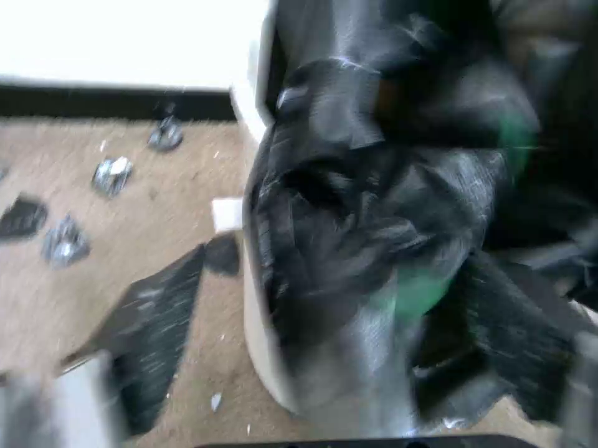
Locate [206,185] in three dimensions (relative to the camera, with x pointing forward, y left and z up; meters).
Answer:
(0.511, 0.155, 0.051)

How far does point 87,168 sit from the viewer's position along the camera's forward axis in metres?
0.47

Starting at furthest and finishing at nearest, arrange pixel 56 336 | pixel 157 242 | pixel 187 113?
pixel 187 113 → pixel 157 242 → pixel 56 336

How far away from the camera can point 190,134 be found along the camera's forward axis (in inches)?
22.01

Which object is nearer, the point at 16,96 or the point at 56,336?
the point at 56,336

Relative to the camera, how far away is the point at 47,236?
1.321 feet

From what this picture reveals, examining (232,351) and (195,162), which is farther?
(195,162)

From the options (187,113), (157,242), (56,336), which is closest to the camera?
(56,336)

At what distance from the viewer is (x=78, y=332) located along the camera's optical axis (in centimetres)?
35.9

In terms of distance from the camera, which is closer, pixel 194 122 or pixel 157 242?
pixel 157 242

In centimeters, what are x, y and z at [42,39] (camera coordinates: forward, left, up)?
(43.5, 37.2, 20.3)

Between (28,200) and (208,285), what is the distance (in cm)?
26.9

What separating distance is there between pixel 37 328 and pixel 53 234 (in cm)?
10.1

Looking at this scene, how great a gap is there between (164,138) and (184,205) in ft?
0.39

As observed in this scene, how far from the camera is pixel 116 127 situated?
52.1cm

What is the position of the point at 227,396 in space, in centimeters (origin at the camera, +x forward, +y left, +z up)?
(35.8, 8.5, -15.2)

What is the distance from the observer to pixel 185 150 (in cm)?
53.7

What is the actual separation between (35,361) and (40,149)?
26.1cm

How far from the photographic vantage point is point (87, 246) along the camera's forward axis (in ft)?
1.34

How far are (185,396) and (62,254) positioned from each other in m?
0.22

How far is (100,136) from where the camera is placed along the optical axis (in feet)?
1.65

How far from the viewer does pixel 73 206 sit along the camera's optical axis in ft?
1.42

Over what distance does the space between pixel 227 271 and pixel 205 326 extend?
6.9cm
